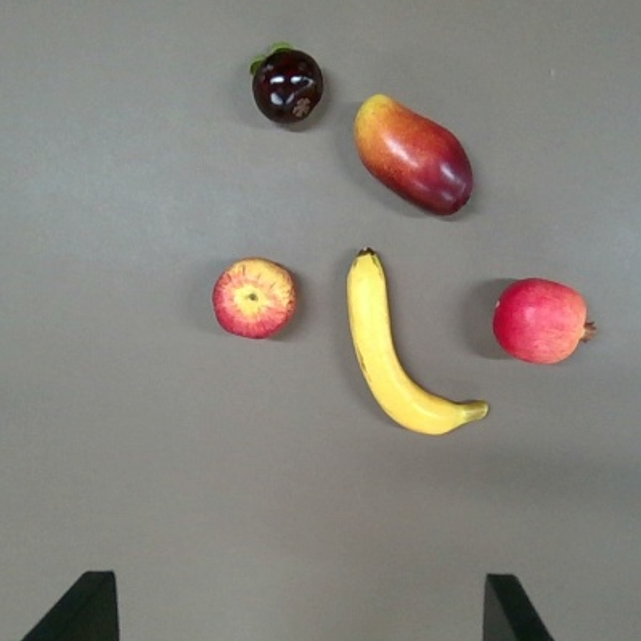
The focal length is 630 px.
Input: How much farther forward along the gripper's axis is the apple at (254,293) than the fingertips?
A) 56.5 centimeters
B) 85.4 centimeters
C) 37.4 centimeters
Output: C
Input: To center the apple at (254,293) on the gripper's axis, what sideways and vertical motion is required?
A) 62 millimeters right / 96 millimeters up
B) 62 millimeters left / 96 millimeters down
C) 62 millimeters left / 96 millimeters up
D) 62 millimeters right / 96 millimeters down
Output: C
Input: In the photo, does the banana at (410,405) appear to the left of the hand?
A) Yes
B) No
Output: B
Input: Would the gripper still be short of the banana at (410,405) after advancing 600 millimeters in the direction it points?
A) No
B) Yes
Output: A
